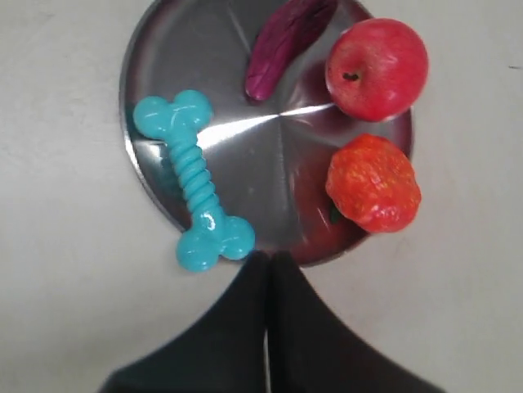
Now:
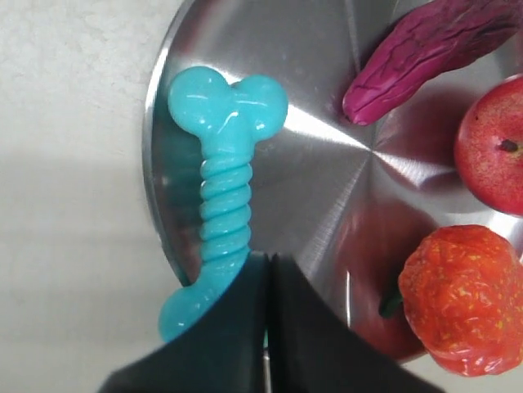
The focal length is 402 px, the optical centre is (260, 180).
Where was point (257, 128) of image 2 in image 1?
[194, 122]
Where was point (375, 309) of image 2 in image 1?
[326, 220]
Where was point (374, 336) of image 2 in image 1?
[329, 235]
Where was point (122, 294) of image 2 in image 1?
[149, 257]
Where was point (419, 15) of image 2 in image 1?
[273, 21]
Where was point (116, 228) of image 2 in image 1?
[131, 216]
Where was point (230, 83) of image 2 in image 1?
[168, 100]
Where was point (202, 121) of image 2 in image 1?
[159, 128]
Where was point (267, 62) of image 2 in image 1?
[189, 83]
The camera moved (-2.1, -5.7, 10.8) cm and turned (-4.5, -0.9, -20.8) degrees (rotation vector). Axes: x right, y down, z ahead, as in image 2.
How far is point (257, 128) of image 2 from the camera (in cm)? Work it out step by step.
Same point in image 1: (194, 122)
Lens distortion: small
Without the rotation = (194, 122) rotated by (4.5, 0.9, 20.8) degrees = (230, 71)
Shift in y = 71 - 128 = -57 px
Pixels from centre = 71 - 180 = -109 px
Depth = (focal length * move down - pixels from centre * move ahead) / shift = (402 * (-5.7) - (-109) * 10.8) / (-57) = (-2291.4 - (-1177.2)) / (-57) = -1114.2 / (-57) = 19.5 cm
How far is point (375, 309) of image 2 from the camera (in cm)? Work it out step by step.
Same point in image 1: (326, 220)
Lens distortion: small
Without the rotation = (326, 220) rotated by (4.5, 0.9, 20.8) degrees = (319, 211)
Shift in y = 211 - 309 = -98 px
Pixels from centre = 211 - 180 = 31 px
Depth = (focal length * move down - pixels from centre * move ahead) / shift = (402 * (-5.7) - 31 * 10.8) / (-98) = (-2291.4 - 334.8) / (-98) = -2626.2 / (-98) = 26.8 cm
